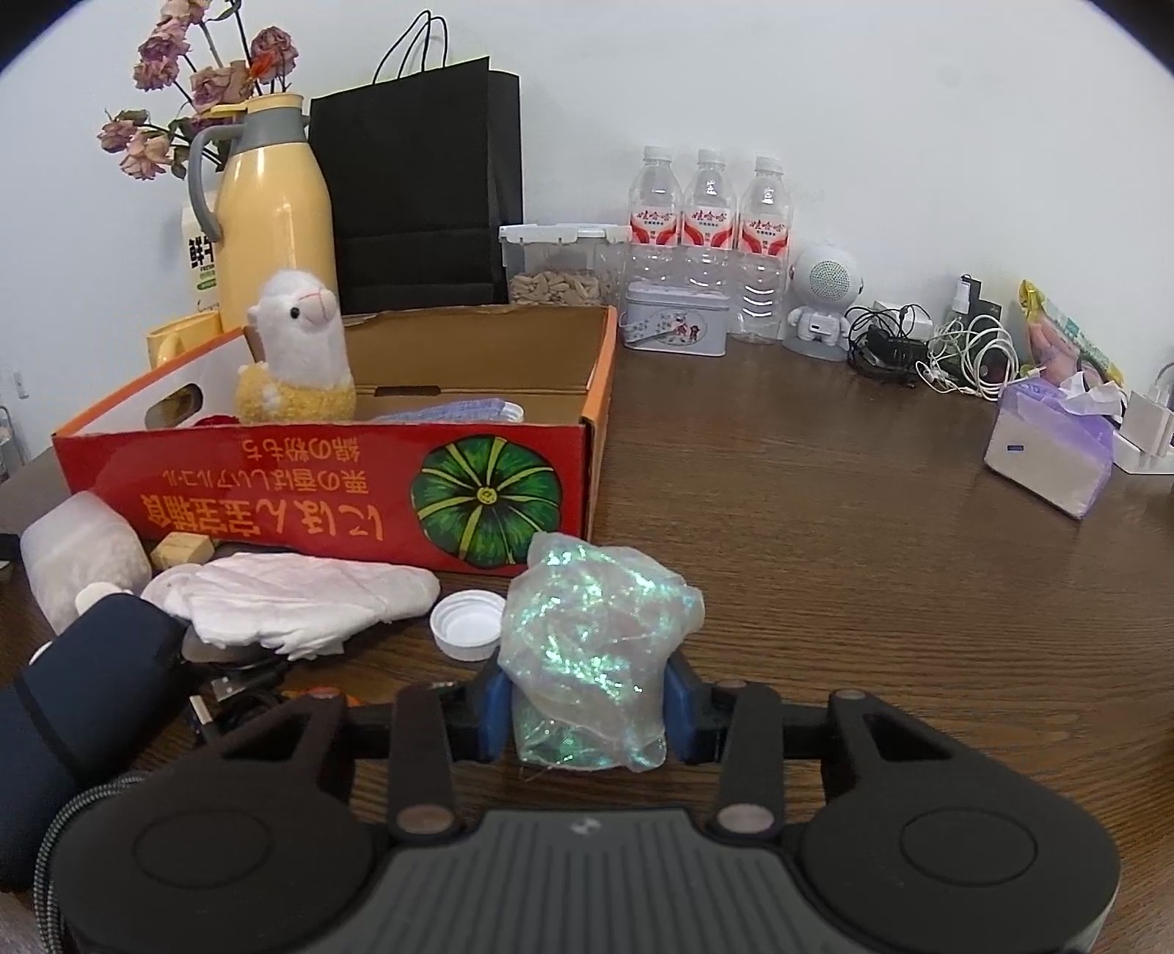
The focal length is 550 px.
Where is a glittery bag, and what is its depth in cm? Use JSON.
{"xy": [595, 646], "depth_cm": 11.9}
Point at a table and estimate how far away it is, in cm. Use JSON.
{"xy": [844, 551], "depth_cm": 24.8}
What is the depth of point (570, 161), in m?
0.55
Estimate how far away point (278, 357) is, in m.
0.28
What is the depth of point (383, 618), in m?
0.18
